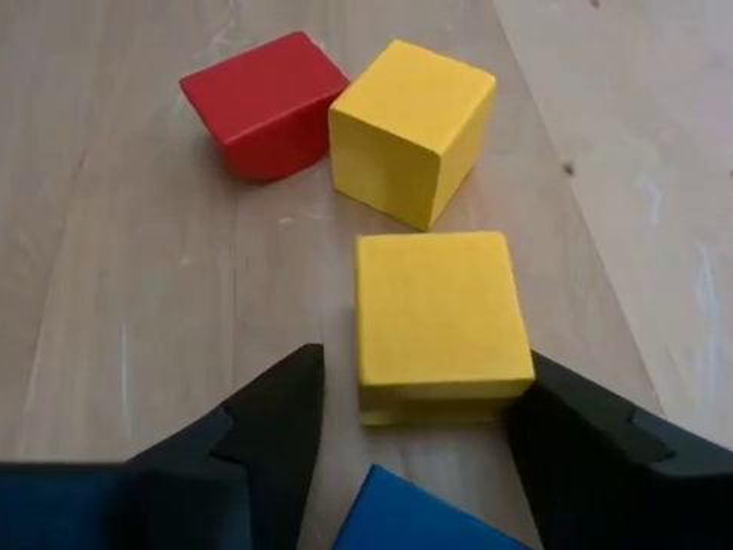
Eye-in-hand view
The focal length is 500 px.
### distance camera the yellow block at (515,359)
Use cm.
8.2

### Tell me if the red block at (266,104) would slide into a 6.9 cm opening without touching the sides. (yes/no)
yes

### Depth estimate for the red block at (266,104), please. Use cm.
12.6

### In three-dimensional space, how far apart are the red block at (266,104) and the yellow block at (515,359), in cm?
8.8

